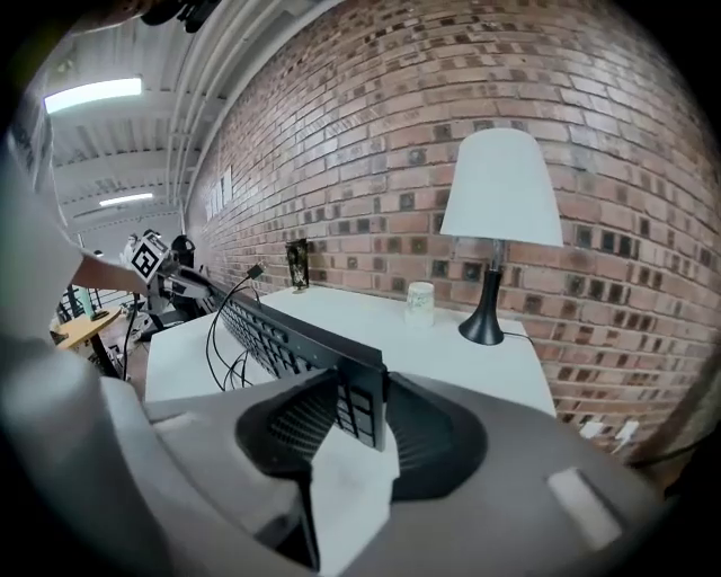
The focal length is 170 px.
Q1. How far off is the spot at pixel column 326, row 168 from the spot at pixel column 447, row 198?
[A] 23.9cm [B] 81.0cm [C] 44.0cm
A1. [C] 44.0cm

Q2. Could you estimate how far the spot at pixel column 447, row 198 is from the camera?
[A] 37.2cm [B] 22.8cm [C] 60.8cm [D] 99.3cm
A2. [A] 37.2cm

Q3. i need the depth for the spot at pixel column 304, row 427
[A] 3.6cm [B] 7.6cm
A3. [B] 7.6cm

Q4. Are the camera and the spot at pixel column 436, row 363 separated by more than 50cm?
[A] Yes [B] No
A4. [B] No

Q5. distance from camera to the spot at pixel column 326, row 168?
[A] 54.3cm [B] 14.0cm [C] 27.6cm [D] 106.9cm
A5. [A] 54.3cm

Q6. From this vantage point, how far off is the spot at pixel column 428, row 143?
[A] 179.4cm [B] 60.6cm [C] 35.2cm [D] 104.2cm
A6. [C] 35.2cm

